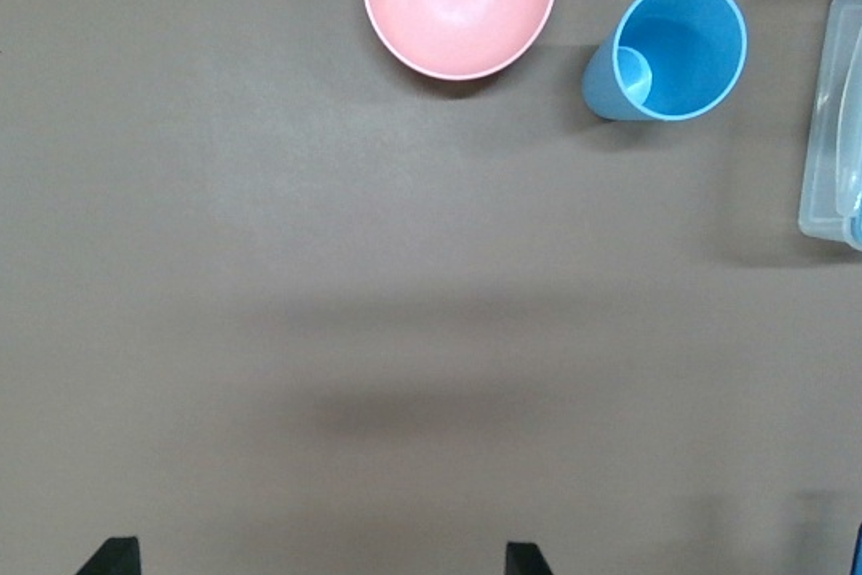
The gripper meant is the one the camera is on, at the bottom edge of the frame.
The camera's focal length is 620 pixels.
Operator: Hey, is the pink bowl at 455,7 within 90 centimeters of your fingertips right now?
Robot: Yes
